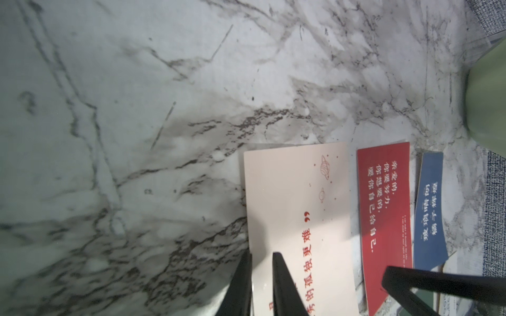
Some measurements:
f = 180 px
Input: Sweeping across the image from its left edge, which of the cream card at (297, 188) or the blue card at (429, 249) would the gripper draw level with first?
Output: the cream card
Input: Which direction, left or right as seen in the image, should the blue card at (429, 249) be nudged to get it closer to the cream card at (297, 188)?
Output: left
